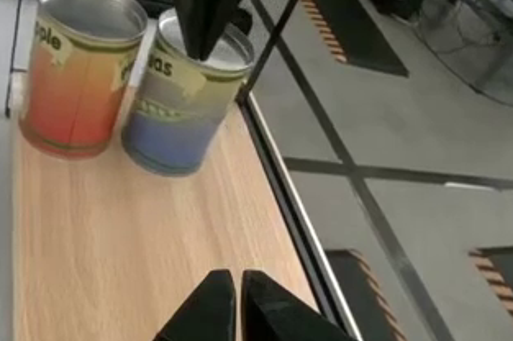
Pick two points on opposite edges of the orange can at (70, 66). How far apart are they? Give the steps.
Physical span ≈ 6.2 cm
Endpoints: (30, 60), (130, 75)
Span in pixels = √((130 - 30)² + (75 - 60)²) = 101 px
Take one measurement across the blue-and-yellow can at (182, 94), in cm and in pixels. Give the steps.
Physical span ≈ 6.5 cm
Endpoints: (138, 78), (227, 112)
Span in pixels = √((227 - 138)² + (112 - 78)²) = 95 px
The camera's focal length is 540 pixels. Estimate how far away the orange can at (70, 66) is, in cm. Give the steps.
Distance = focal length × physical span / span in pixels = 540 × 6.2 / 101 = 33.1 cm
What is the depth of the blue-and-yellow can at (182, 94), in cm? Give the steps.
Distance = focal length × physical span / span in pixels = 540 × 6.5 / 95 = 36.9 cm
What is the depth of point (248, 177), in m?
0.423
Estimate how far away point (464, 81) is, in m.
3.050
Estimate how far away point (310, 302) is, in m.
0.365
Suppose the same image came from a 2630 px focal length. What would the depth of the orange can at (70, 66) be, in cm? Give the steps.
Distance = focal length × physical span / span in pixels = 2630 × 6.2 / 101 = 161.4 cm
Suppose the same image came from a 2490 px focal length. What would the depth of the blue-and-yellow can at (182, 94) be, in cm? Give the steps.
Distance = focal length × physical span / span in pixels = 2490 × 6.5 / 95 = 170.4 cm
